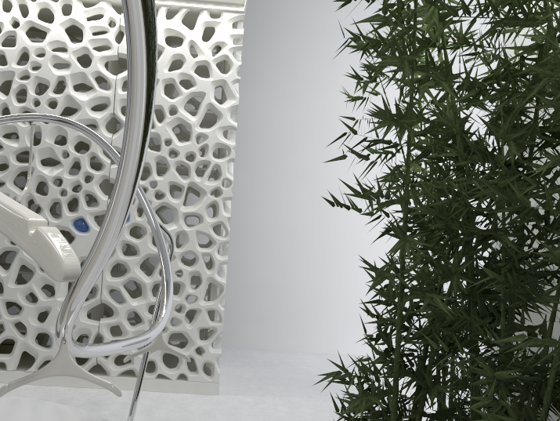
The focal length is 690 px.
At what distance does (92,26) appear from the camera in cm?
553

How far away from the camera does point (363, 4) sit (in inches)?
320

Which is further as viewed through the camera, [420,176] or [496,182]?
[420,176]

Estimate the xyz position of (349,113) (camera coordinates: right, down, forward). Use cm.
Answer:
(80, -112, 809)

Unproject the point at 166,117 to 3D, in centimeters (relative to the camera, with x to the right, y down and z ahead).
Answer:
(-92, -75, 558)

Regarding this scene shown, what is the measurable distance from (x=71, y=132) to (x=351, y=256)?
3.75m

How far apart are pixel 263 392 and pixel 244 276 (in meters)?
2.24

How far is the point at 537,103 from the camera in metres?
2.85

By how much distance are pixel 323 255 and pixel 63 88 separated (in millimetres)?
3395

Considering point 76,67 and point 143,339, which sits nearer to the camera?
point 143,339

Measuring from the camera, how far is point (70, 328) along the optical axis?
91.0 inches

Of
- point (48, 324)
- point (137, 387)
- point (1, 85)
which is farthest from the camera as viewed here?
point (1, 85)

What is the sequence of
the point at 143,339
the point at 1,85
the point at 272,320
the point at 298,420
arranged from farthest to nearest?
1. the point at 272,320
2. the point at 1,85
3. the point at 298,420
4. the point at 143,339

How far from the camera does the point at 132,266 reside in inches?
217

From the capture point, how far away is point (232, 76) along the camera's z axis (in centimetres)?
565

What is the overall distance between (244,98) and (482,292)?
17.4 ft

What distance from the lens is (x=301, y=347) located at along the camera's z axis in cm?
796

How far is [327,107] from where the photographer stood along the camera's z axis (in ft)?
26.4

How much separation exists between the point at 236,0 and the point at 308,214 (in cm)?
308

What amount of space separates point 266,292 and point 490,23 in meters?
5.84

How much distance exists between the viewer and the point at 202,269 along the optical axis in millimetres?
5590

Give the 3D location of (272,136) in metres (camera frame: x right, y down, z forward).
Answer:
(-0.08, -0.85, 7.97)

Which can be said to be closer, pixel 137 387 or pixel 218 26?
pixel 137 387
